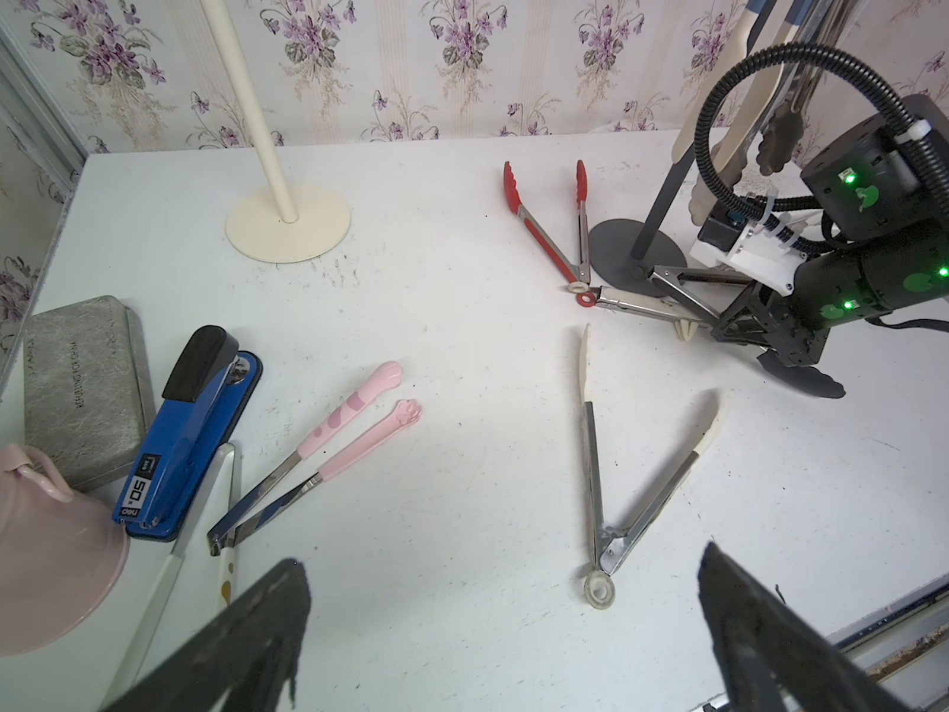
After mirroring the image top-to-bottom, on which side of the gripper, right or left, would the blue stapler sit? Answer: left
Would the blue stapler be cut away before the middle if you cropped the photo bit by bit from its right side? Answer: no
